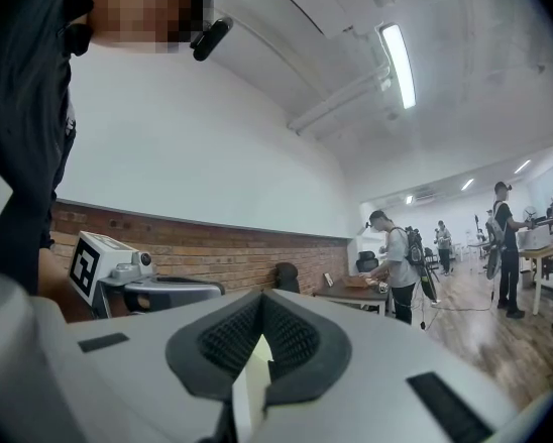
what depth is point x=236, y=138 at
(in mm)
1092 mm
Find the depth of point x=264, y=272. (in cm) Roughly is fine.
126 cm
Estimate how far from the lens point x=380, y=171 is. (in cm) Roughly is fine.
262 cm
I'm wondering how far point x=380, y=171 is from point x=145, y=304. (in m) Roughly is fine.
3.50 m
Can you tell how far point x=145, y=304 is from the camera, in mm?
112 mm
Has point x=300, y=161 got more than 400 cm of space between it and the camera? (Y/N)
N
